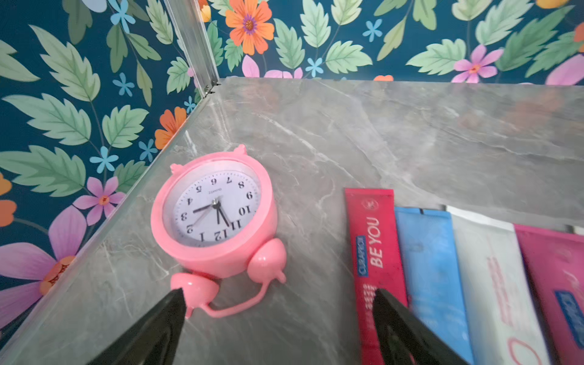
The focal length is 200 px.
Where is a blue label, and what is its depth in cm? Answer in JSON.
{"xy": [362, 244], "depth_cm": 16.4}
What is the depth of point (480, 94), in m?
0.302
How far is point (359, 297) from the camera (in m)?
0.145
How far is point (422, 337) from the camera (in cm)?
6.7
